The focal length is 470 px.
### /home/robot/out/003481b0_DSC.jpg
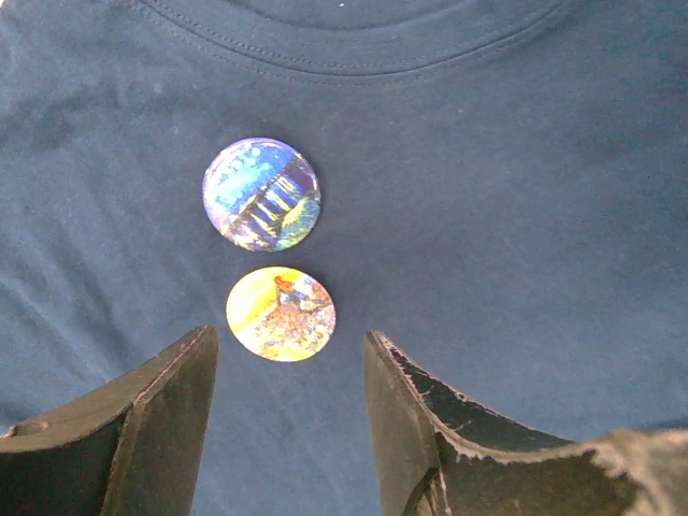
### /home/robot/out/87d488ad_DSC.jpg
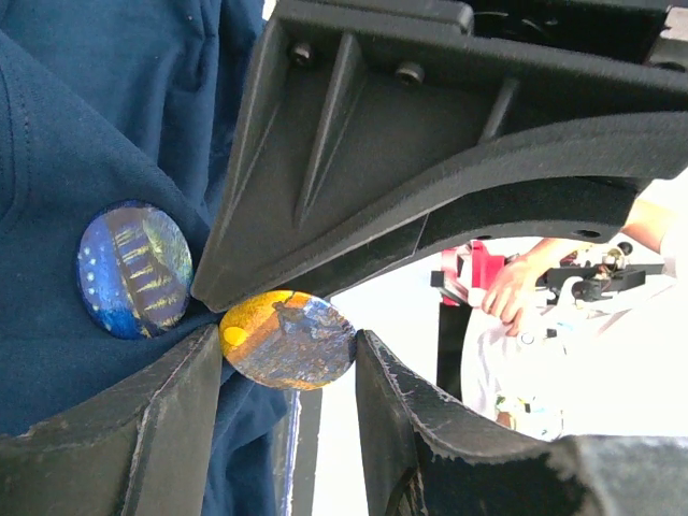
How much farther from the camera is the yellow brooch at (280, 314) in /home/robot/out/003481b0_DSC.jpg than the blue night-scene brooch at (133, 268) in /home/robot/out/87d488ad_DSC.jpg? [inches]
1.9
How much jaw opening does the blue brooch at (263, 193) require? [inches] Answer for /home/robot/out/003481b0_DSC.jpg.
1.7
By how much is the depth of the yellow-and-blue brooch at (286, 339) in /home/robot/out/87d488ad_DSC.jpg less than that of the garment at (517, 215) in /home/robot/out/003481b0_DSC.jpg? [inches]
1.0
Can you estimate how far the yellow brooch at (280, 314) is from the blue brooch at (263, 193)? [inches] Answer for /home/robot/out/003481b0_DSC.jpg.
1.9
